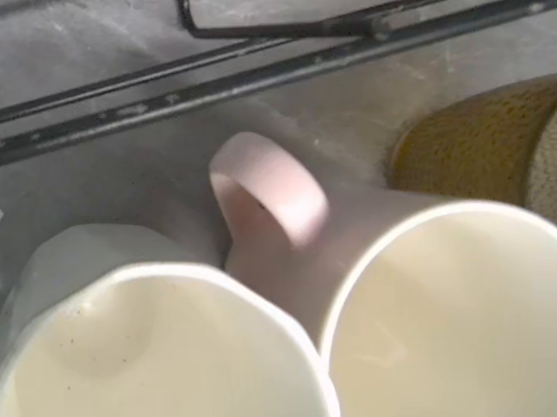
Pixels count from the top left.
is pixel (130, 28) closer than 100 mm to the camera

No

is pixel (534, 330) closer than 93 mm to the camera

No

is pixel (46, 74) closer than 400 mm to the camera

Yes

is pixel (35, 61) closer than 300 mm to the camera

Yes

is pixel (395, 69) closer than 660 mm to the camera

Yes

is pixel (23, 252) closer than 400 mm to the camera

Yes

